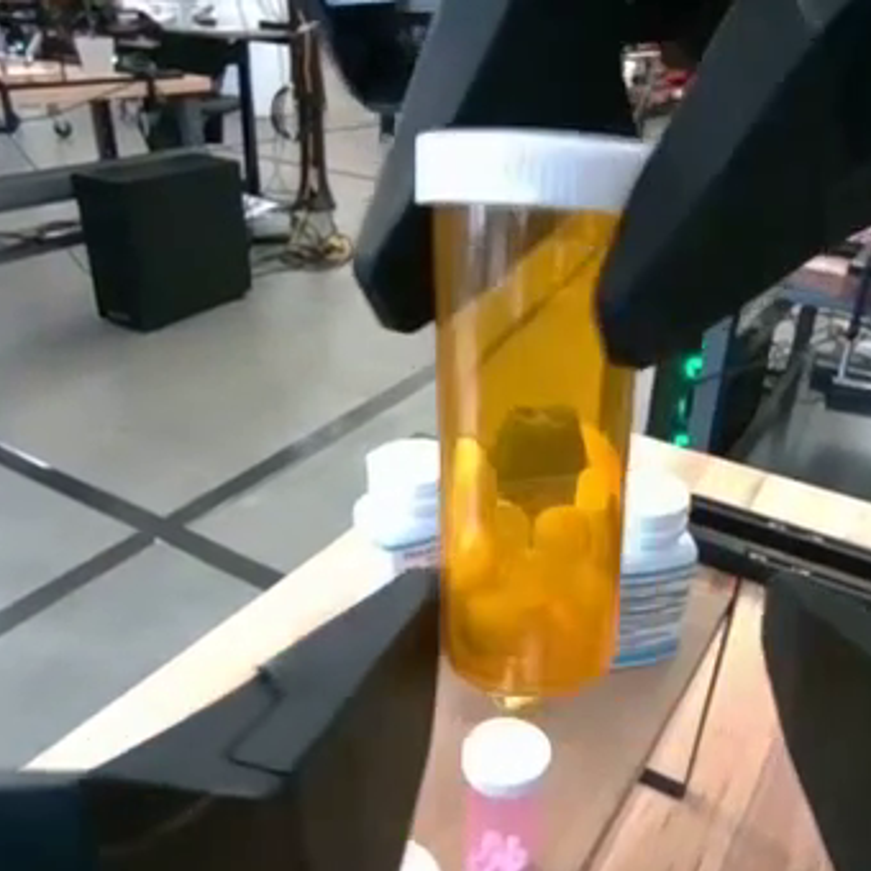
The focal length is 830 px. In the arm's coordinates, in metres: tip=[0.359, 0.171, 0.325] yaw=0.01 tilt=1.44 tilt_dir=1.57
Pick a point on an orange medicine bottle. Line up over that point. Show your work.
Orange medicine bottle: pixel (531, 462)
Spot straight below the gripper: (620, 612)
Gap right in the picture: about -0.013 m
Gap up in the picture: about 0.002 m
Picture right, in the arm's axes = (cos(yaw), sin(yaw)) = (cos(0.01), sin(0.01)) = (1.000, 0.010)
Picture up, in the arm's axes = (-sin(yaw), cos(yaw)) = (-0.010, 1.000)
Move = gap right * picture right + gap up * picture up = -0.013 * (1.000, 0.010) + 0.002 * (-0.010, 1.000) = (-0.013, 0.002) m
New position = tip + move = (0.359, 0.171) + (-0.013, 0.002) = (0.346, 0.173) m
Distance to move = sqrt((-0.013)^2 + 0.002^2) = 0.013 m
Lined up before moving (within 0.02 m)? 0.013 < 0.02, so yes
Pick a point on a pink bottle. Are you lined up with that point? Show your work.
Pink bottle: pixel (500, 795)
Spot straight below the gripper: (620, 612)
Gap right in the picture: about -0.014 m
Gap up in the picture: about 0.090 m, after correcting for the viewing angle (in raw pixels, the point is below the landing spot)
Picture right, in the arm's axes = (cos(yaw), sin(yaw)) = (cos(0.01), sin(0.01)) = (1.000, 0.010)
Picture up, in the arm's axes = (-sin(yaw), cos(yaw)) = (-0.010, 1.000)
Move = gap right * picture right + gap up * picture up = -0.014 * (1.000, 0.010) + 0.090 * (-0.010, 1.000) = (-0.015, 0.090) m
New position = tip + move = (0.359, 0.171) + (-0.015, 0.090) = (0.344, 0.261) m
Distance to move = sqrt((-0.015)^2 + 0.090^2) = 0.091 m
Lined up (within 0.02 m)? 0.091 >= 0.02, so no
